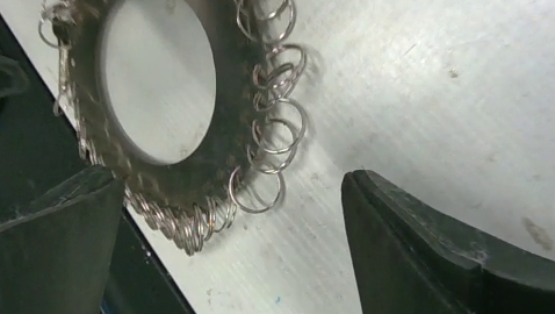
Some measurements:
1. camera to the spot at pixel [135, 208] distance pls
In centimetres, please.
27.0
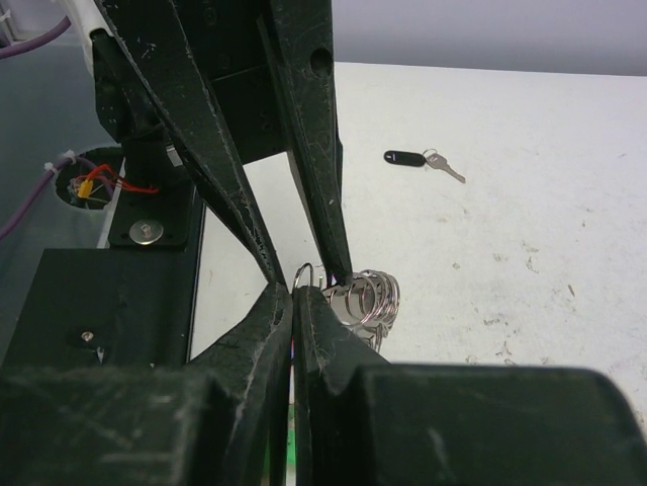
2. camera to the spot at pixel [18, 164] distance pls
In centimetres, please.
43.8
